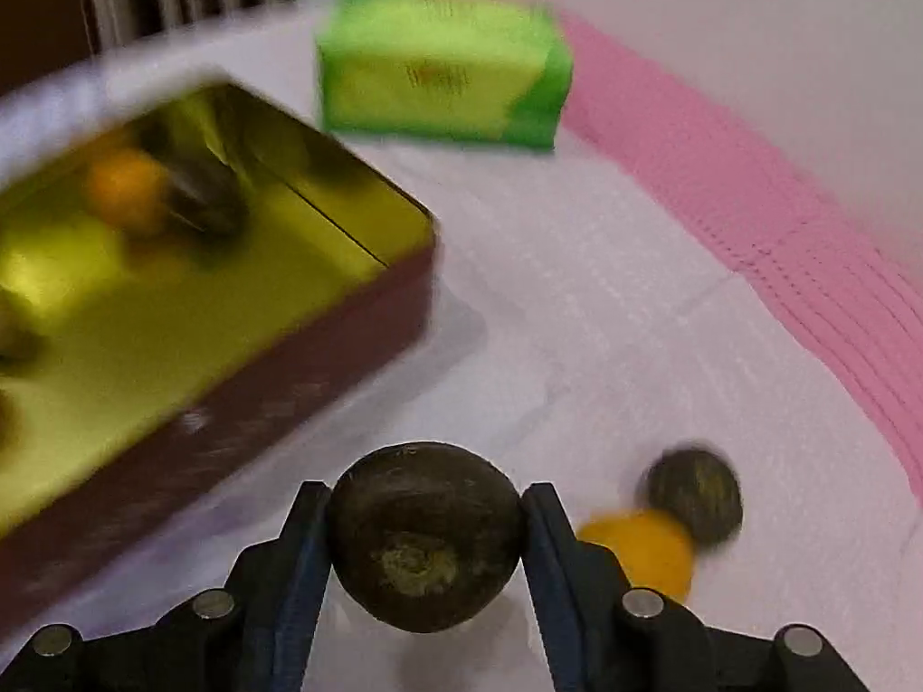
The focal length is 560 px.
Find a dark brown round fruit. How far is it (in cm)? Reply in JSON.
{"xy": [423, 537], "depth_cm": 10.2}
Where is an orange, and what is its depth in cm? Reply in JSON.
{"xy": [643, 551], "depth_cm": 13.9}
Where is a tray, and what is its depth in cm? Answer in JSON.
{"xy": [268, 375], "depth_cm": 15.5}
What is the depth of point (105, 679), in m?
0.06
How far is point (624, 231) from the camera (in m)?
0.26
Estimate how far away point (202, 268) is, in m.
0.23
